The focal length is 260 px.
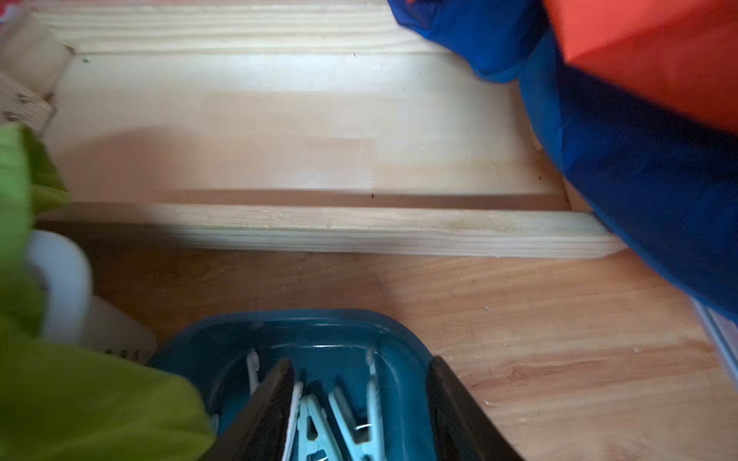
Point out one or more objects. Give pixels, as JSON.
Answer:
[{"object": "blue tray", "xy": [319, 332]}]

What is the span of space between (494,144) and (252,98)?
0.25 metres

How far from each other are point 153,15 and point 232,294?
31.6 cm

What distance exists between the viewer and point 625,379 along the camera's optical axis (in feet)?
0.60

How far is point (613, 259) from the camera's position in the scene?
21.1cm

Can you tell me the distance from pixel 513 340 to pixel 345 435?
134mm

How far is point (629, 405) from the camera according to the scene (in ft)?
0.58

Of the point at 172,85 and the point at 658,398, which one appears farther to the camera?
the point at 172,85

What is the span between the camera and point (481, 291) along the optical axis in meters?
0.20

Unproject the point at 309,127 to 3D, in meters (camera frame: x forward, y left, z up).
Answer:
(0.258, 0.052, 0.091)

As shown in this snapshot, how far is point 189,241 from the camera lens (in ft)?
0.68

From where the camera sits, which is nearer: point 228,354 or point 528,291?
point 228,354

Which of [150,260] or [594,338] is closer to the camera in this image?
[594,338]

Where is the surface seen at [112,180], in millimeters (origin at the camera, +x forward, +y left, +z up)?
(244, 236, 39)

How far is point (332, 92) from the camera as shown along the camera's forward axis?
27.4 centimetres

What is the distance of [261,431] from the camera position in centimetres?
6.6

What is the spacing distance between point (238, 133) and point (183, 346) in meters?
0.19

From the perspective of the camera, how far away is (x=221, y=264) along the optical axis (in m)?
0.21
